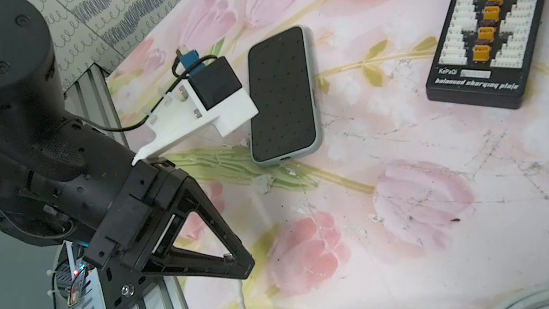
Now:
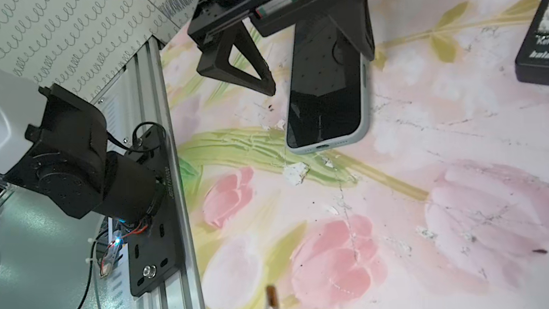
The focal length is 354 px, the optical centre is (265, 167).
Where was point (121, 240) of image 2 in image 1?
[86, 267]
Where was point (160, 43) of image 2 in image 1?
[104, 70]
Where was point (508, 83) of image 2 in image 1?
[422, 101]
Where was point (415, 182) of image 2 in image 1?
[363, 180]
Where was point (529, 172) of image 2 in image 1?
[442, 165]
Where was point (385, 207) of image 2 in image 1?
[342, 203]
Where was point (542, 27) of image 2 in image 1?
[441, 61]
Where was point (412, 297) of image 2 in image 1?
[372, 268]
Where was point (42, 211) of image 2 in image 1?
out of view
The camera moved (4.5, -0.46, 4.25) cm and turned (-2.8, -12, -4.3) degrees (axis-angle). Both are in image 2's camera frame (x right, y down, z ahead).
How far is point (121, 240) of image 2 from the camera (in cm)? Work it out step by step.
Same point in image 1: (86, 267)
Lens distortion: small, but non-square pixels can throw off triangulation
Estimated depth ≈ 42.3 cm
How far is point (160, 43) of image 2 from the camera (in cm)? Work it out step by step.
Same point in image 1: (104, 70)
Lens distortion: small, but non-square pixels can throw off triangulation
Estimated depth ≈ 61.4 cm
